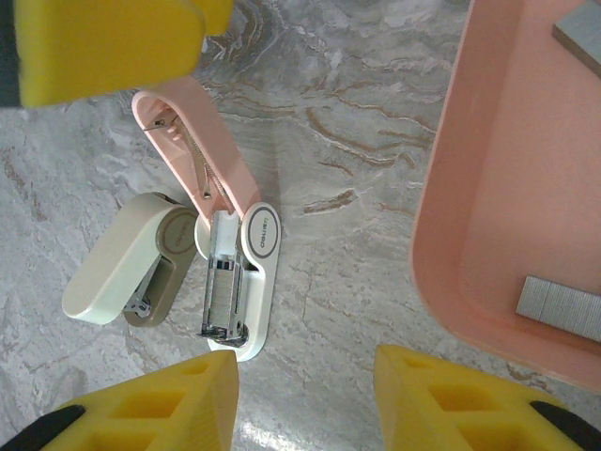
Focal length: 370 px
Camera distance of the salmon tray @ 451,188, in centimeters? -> ~10.6 cm
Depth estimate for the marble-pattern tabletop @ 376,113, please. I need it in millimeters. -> ~155 mm
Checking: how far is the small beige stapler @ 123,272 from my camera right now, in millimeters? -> ~157 mm
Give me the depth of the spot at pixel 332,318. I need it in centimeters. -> ~14.2 cm
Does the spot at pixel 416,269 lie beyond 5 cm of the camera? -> yep
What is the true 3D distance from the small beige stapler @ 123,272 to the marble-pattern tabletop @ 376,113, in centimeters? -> ~12.8 cm
